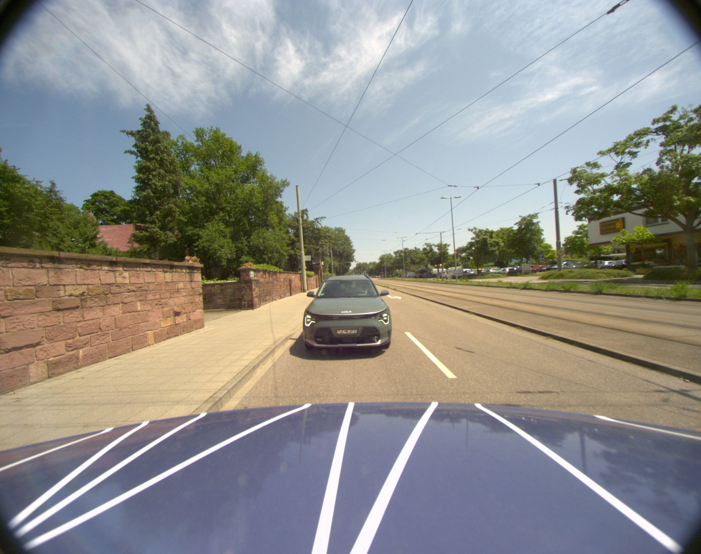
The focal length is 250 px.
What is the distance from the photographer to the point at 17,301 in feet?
11.2

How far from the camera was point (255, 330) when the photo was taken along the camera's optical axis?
7864mm

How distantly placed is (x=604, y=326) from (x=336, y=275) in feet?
215

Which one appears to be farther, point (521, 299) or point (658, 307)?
point (521, 299)

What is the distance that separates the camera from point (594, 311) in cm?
835

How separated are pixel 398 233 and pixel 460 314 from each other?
16054 millimetres

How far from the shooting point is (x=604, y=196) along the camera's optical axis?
18517 mm

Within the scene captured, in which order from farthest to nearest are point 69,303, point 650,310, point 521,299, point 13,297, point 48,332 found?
1. point 521,299
2. point 650,310
3. point 69,303
4. point 48,332
5. point 13,297

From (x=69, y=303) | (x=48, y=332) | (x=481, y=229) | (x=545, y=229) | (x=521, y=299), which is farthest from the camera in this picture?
(x=481, y=229)

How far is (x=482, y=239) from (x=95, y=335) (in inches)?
1776

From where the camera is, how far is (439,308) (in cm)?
1168

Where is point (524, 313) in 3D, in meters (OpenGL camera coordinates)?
(6.16, -1.22, -8.77)

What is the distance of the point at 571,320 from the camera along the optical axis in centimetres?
733

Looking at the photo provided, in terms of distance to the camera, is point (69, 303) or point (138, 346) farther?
point (138, 346)

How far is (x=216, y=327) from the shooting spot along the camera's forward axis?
846 centimetres

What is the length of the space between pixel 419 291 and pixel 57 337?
20.9 metres

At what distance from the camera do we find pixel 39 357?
364 centimetres

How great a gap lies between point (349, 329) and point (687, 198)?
25.1 metres

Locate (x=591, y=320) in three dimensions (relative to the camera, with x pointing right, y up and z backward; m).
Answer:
(7.02, -1.18, -7.21)

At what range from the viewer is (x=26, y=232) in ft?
80.4

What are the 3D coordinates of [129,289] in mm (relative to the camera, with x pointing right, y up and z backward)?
(-4653, -193, -5153)

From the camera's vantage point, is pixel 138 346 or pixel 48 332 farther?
pixel 138 346

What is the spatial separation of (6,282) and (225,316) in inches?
318
